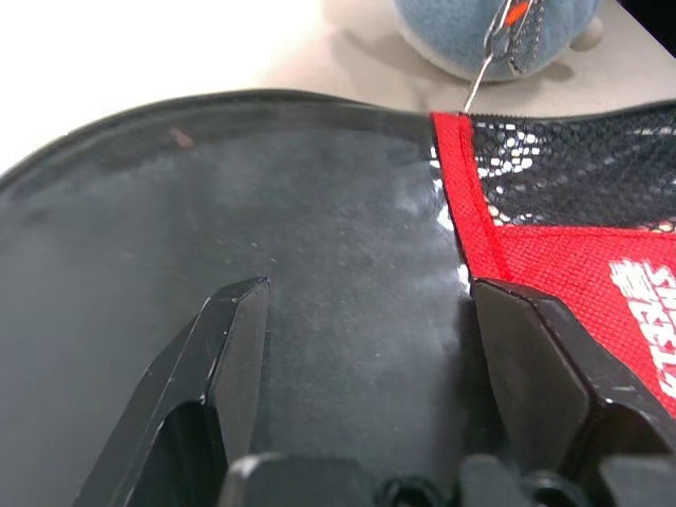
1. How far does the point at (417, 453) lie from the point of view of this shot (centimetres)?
I'd estimate 9.2 cm.
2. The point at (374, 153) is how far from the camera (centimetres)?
Close to 13.7 cm.
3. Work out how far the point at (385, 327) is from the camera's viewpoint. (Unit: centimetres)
The depth is 10.9 cm.
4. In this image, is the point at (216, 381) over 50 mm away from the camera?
yes
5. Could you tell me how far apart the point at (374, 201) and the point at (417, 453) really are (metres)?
Somewhere around 0.072 m.
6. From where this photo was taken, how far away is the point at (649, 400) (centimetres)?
I'd say 6.0 cm.
